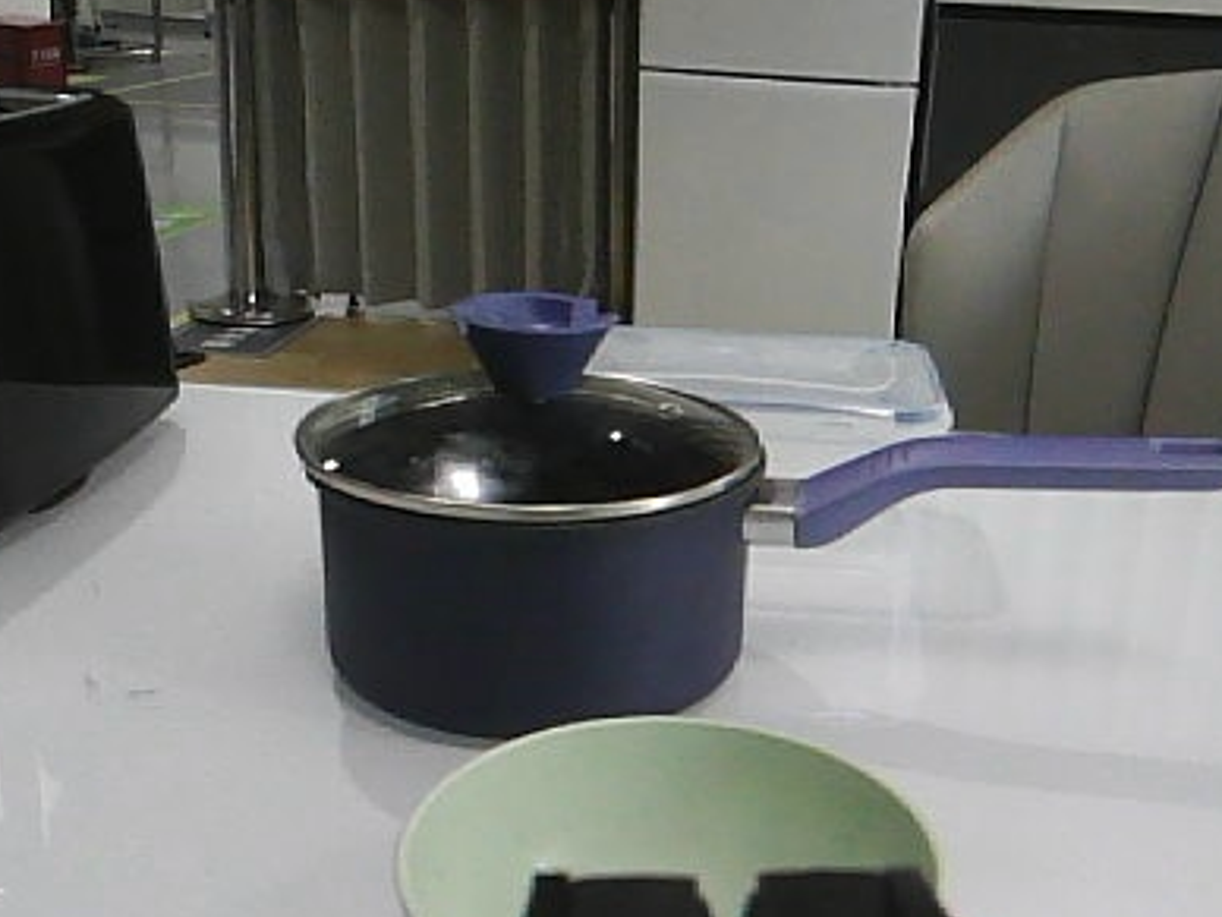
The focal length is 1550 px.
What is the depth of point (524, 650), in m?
0.532
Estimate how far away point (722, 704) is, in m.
0.589
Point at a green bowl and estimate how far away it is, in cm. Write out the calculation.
Pixel: (703, 801)
Endpoints: (405, 899), (883, 784)
Span in the image = √((883 − 405)² + (899 − 784)²) = 492 px
True span ≈ 13.2 cm
Distance from the camera = focal length × true span / span in the image = 1550 × 13.2 / 492 = 41.6 cm
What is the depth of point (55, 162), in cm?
71.5
